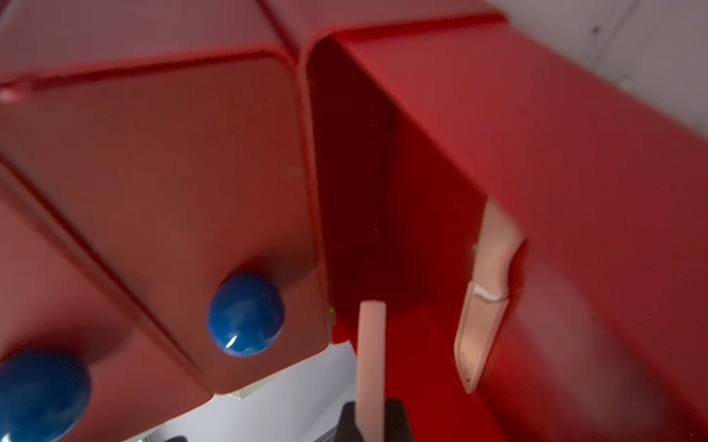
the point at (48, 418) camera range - 11 cm
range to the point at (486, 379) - 19 cm
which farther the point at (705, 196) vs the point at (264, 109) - The point at (264, 109)
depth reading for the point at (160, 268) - 12 cm
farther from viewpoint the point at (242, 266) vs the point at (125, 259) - The point at (242, 266)
